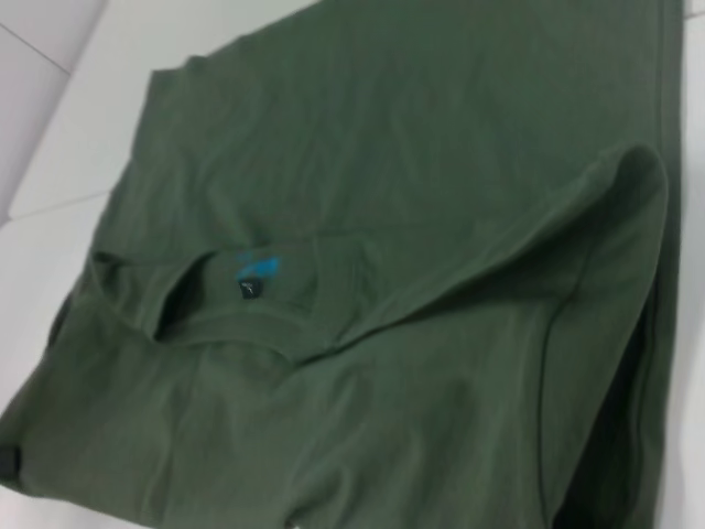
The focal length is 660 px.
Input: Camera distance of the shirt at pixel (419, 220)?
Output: 385 millimeters
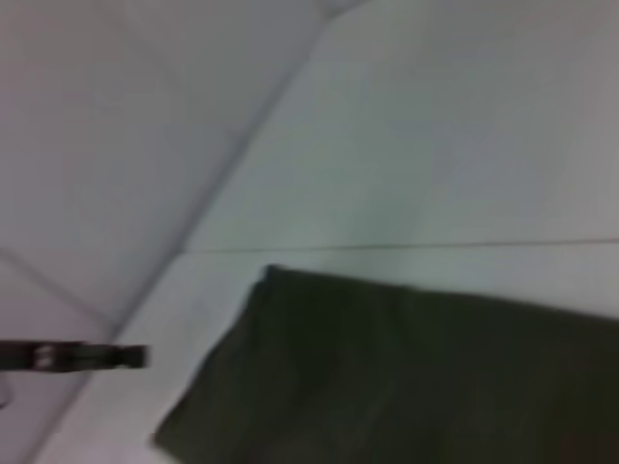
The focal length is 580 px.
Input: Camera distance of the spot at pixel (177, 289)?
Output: 918 millimeters
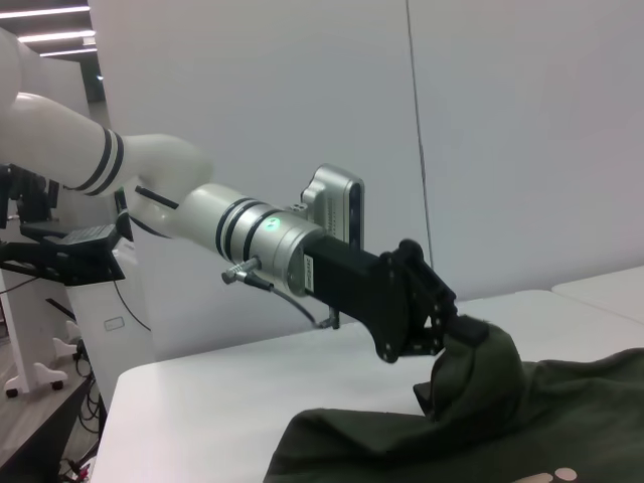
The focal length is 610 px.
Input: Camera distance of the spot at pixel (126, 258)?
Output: 1658 millimeters
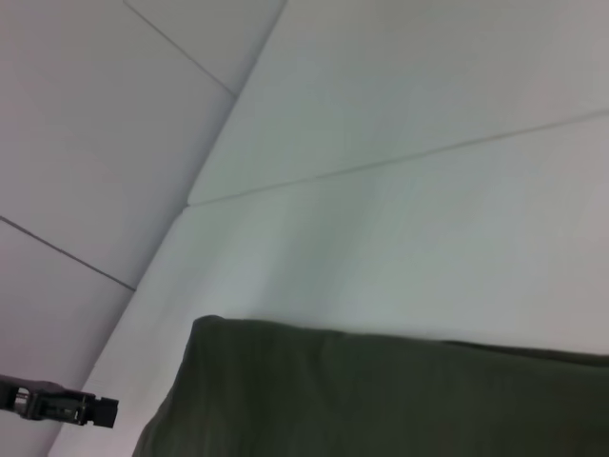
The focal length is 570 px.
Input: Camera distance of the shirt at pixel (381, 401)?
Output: 418 millimeters
